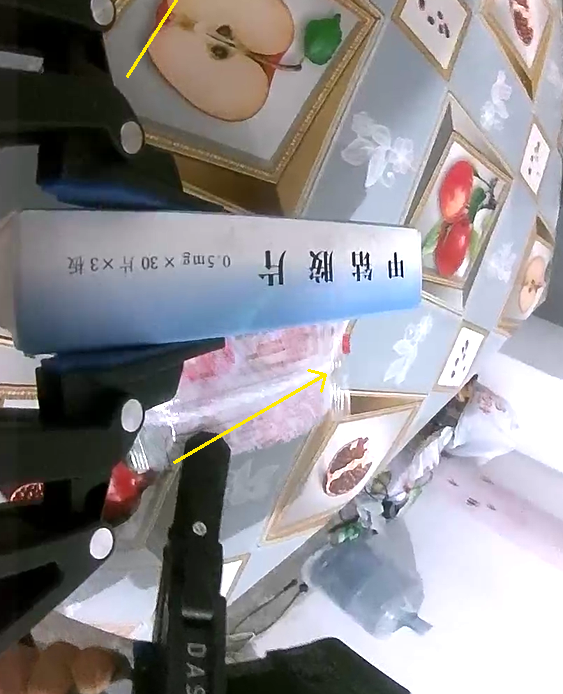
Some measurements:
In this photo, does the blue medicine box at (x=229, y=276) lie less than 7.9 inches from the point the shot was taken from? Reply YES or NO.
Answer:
YES
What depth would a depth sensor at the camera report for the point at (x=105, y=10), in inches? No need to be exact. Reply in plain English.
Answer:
Somewhere near 2 inches.
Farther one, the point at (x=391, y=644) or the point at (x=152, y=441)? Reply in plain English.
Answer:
The point at (x=391, y=644), I'd say.
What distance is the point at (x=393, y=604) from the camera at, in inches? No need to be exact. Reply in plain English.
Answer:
Its depth is about 48 inches.
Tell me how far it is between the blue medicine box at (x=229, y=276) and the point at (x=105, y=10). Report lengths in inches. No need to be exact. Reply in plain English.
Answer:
Approximately 3 inches.
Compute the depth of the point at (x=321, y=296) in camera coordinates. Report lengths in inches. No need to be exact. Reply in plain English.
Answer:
The point at (x=321, y=296) sits about 5 inches away.
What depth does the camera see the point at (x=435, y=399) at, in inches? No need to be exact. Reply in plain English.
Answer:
Estimated at 15 inches.
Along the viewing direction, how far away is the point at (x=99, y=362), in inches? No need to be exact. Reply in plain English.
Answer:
Approximately 3 inches.
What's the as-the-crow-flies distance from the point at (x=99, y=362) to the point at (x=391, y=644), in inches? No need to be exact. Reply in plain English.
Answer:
67 inches or so.
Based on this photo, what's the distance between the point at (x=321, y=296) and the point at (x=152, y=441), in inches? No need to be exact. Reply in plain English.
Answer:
4 inches
